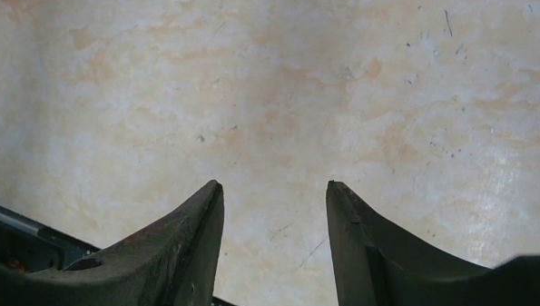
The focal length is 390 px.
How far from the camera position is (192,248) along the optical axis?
0.10m

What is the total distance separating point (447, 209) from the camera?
1.165 feet

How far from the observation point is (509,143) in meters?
0.33

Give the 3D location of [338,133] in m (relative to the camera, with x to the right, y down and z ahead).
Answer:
(0.067, -0.020, 0.383)

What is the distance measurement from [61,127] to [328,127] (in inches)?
13.28

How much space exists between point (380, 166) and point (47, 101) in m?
0.41

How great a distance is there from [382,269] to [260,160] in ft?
1.12

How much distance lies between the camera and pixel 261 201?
41.6cm

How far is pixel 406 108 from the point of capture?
0.36 meters

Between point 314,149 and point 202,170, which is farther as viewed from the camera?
point 202,170

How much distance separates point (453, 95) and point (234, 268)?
283 millimetres

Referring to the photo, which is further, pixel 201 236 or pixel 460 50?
pixel 460 50

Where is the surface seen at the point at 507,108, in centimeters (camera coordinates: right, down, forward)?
(20.8, -3.9, 33.1)

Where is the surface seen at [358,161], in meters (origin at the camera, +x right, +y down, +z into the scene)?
(0.086, 0.008, 0.379)

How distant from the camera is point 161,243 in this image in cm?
8.8

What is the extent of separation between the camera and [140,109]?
0.46 meters

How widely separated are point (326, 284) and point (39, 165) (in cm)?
38.8

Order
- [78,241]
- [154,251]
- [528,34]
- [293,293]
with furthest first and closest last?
[78,241] → [293,293] → [528,34] → [154,251]

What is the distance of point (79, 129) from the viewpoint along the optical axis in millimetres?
488

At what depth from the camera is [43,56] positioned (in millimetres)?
499

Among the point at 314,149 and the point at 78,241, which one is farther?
the point at 78,241

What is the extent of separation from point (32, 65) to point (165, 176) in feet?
0.78

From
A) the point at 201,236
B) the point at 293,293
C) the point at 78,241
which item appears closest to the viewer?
the point at 201,236
